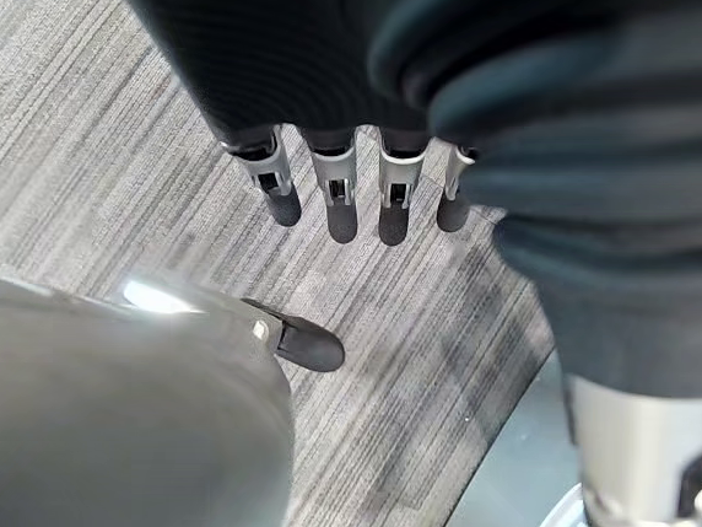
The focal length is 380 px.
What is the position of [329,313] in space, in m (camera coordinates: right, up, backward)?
(-0.031, -0.074, -0.547)

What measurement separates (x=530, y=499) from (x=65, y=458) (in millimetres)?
473

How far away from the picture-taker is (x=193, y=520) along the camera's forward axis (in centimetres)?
11.3

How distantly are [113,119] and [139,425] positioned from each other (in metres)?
0.576

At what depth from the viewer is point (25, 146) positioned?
1.829 ft

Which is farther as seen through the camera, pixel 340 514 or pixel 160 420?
pixel 340 514

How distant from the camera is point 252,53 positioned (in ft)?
0.227

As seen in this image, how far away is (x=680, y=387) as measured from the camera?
5.8 cm

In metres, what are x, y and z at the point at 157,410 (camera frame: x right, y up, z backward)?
(-0.062, -0.048, -0.124)

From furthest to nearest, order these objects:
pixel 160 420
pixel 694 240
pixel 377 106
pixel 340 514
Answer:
pixel 340 514 → pixel 160 420 → pixel 377 106 → pixel 694 240

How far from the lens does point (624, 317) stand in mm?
55

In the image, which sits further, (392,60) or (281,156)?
(281,156)

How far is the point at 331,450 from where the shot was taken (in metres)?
0.529

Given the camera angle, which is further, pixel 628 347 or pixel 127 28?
pixel 127 28

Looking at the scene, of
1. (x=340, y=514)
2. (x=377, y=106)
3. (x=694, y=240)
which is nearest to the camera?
(x=694, y=240)

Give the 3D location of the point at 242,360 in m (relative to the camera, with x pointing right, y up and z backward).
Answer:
(-0.052, -0.047, -0.184)

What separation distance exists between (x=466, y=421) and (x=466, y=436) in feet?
0.070

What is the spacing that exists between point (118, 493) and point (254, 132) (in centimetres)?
10.1

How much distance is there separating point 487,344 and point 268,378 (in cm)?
44.3

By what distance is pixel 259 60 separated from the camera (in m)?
0.071

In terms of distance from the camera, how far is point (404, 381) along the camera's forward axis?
0.543 meters

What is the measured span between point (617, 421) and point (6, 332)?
158mm

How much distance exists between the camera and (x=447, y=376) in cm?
54.6
